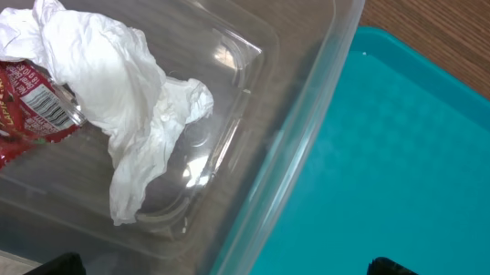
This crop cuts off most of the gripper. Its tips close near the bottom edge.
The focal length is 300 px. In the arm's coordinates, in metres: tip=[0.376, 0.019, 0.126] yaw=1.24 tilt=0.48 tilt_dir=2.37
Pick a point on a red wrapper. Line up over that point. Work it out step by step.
Red wrapper: at (12, 100)
Where the gripper would land: (188, 204)
Offset right in the image ≈ -0.105 m
Offset up in the image ≈ 0.068 m
Image right, in the arm's axes = (cos(yaw), sin(yaw)) = (cos(1.24), sin(1.24)) = (0.325, 0.946)
Image up, in the arm's axes = (-sin(yaw), cos(yaw)) = (-0.946, 0.325)
Move = offset right × image right + offset up × image up = -0.105 × (0.325, 0.946) + 0.068 × (-0.946, 0.325) = (-0.098, -0.077) m
Goal = tip + move = (0.376, 0.019) + (-0.098, -0.077) = (0.278, -0.058) m
Length of the move = √((-0.098)² + (-0.077)²) = 0.125 m
Lined up to begin with (within 0.02 m)? 0.125 ≥ 0.02, so no
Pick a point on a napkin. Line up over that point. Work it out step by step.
Napkin: at (121, 86)
Where the gripper would land: (188, 204)
Offset right in the image ≈ -0.041 m
Offset up in the image ≈ 0.074 m
Image right, in the arm's axes = (cos(yaw), sin(yaw)) = (cos(1.24), sin(1.24)) = (0.325, 0.946)
Image up, in the arm's axes = (-sin(yaw), cos(yaw)) = (-0.946, 0.325)
Move = offset right × image right + offset up × image up = -0.041 × (0.325, 0.946) + 0.074 × (-0.946, 0.325) = (-0.083, -0.015) m
Goal = tip + move = (0.376, 0.019) + (-0.083, -0.015) = (0.293, 0.004) m
Length of the move = √((-0.083)² + (-0.015)²) = 0.084 m
Lined up to begin with (within 0.02 m)? 0.084 ≥ 0.02, so no
